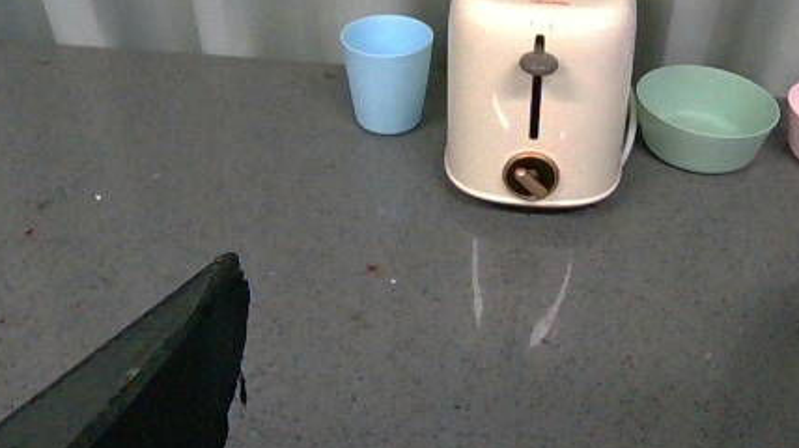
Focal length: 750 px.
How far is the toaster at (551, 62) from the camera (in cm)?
50.0
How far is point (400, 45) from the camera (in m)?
0.665
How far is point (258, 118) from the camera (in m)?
0.666
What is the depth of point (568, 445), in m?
0.388
